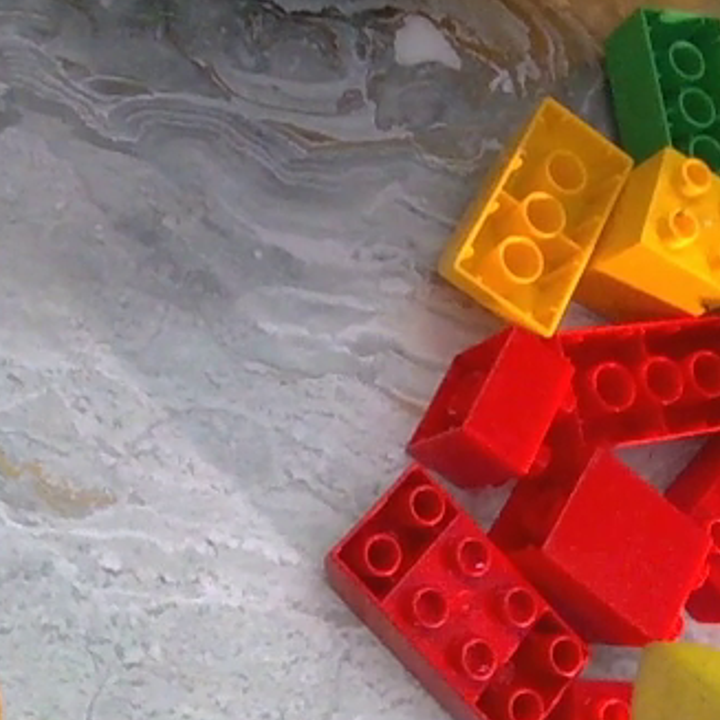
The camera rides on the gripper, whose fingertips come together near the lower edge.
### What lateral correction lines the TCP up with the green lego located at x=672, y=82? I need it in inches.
right by 4.3 inches

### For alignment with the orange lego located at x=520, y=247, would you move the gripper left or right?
right

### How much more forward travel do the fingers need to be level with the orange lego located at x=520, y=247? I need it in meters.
0.150 meters

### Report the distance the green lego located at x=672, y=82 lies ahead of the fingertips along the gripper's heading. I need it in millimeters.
206 millimeters

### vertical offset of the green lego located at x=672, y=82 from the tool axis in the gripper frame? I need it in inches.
up by 1.5 inches

